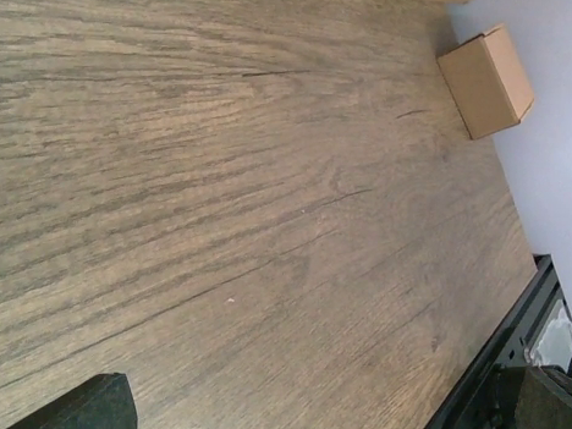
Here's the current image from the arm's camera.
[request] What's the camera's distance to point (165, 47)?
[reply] About 29.3 centimeters from the camera.
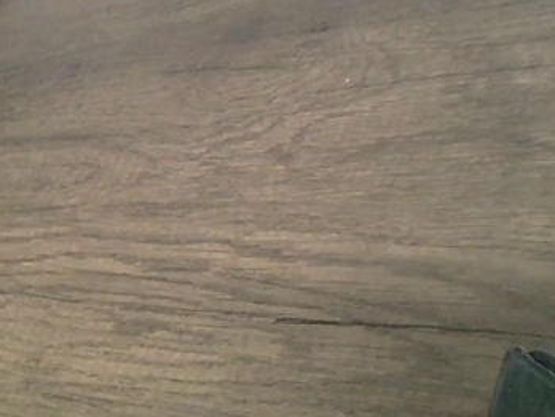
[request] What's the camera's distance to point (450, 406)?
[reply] About 19.5 centimeters from the camera.
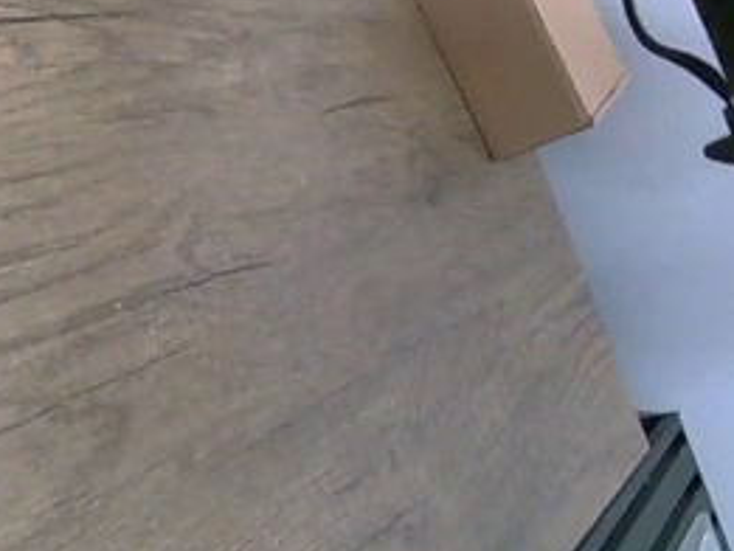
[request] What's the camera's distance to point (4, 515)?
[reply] About 29.4 centimeters from the camera.
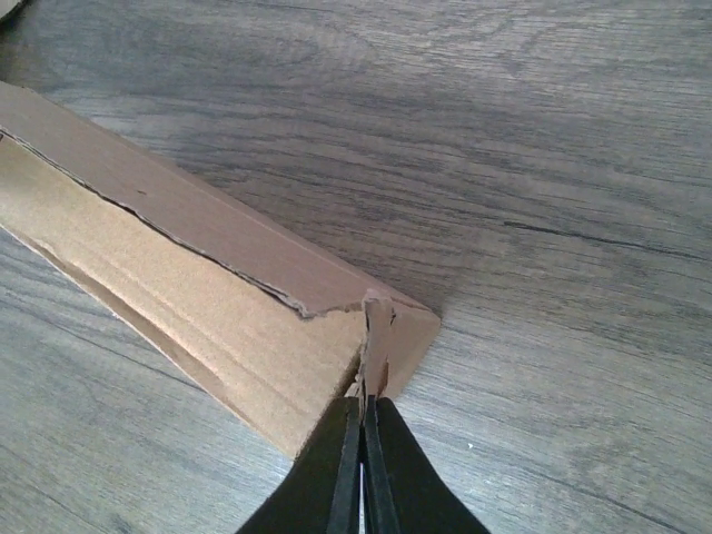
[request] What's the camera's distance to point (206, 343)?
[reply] About 13.8 centimeters from the camera.
